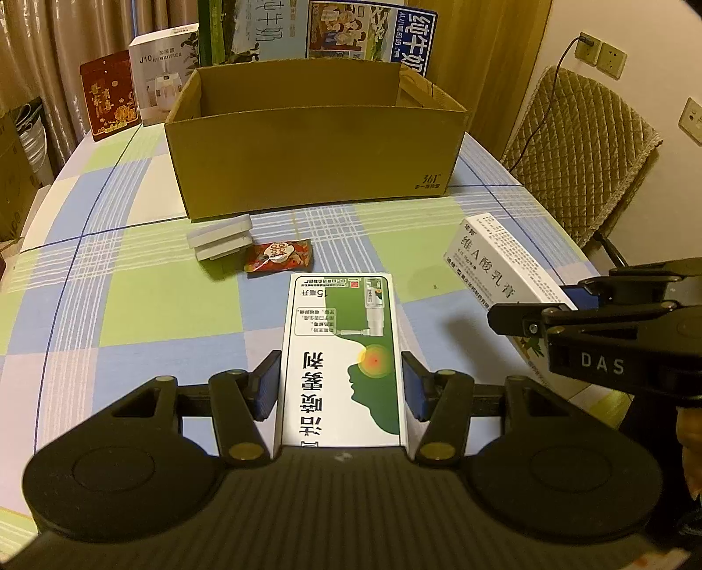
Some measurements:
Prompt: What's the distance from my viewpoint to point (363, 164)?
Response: 35 cm

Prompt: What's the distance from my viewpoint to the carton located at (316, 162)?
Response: 33 cm

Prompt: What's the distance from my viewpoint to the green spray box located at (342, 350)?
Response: 14 cm

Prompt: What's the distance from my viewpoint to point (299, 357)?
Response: 14 cm

